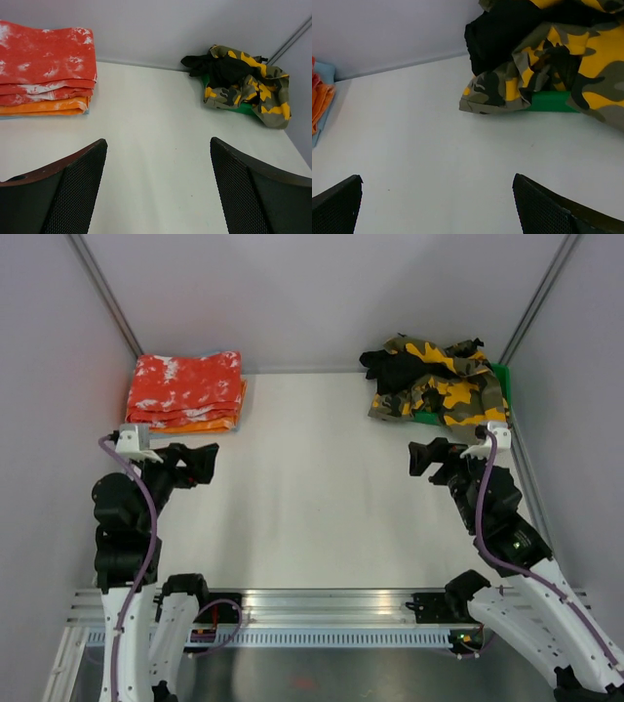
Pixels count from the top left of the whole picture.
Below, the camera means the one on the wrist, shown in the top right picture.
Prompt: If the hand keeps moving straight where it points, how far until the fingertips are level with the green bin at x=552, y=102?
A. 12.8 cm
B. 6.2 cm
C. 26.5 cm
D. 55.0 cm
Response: C

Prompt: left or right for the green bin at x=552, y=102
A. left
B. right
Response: B

